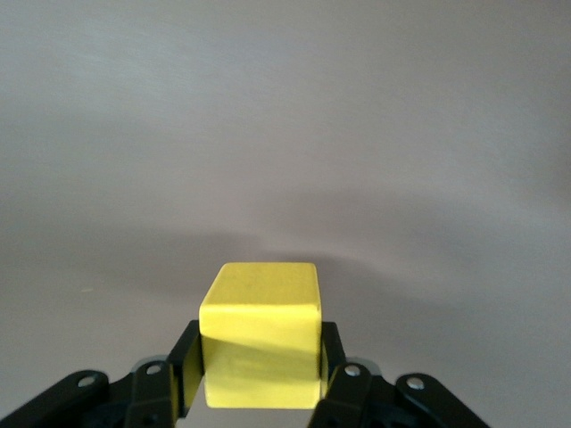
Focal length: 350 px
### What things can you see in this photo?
A yellow block and the black jaws of a gripper are in view against a grey surface.

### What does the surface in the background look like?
It is a plain, smooth grey surface with soft shadows on it.

### What does the small bright cube located at x=260, y=331 measure lengthwise in mm? Tell me briefly.
69 mm end to end.

### the small bright cube located at x=260, y=331 broader than 20 mm
(Y/N)
Y

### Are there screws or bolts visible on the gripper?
Yes, several silver ones.

